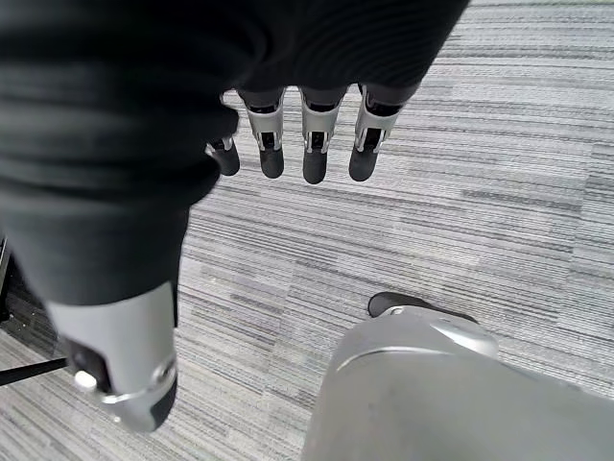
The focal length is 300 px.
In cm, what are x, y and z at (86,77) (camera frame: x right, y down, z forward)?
(-3.0, -2.5, 4.5)

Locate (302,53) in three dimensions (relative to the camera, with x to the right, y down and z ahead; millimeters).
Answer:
(3, -47, 76)

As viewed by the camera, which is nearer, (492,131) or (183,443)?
(492,131)

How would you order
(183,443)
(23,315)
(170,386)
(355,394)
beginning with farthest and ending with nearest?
(23,315) > (183,443) > (355,394) > (170,386)

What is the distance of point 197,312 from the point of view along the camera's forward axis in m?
0.738

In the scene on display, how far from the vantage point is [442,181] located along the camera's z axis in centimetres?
56.5

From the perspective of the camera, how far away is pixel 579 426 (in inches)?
5.86

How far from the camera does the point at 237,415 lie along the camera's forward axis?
0.670 m

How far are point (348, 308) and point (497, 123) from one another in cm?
42.8

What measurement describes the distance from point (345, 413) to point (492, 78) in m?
0.645

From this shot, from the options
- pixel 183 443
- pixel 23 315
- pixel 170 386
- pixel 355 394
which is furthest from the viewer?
pixel 23 315

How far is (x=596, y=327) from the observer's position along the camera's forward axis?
465mm

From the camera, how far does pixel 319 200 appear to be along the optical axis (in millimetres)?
640

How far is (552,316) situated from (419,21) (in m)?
0.596

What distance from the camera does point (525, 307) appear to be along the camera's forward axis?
50.3cm

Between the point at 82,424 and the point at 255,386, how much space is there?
23.46 inches

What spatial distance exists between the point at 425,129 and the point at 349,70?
23.03 inches

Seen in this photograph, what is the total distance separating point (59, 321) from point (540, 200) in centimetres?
64.7

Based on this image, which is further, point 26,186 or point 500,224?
point 500,224

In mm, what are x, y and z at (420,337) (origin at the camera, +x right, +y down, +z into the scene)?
(97, 70, 230)

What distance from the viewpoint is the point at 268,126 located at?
0.160 m

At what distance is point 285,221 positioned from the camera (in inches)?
26.20

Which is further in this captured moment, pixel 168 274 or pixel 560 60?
pixel 560 60
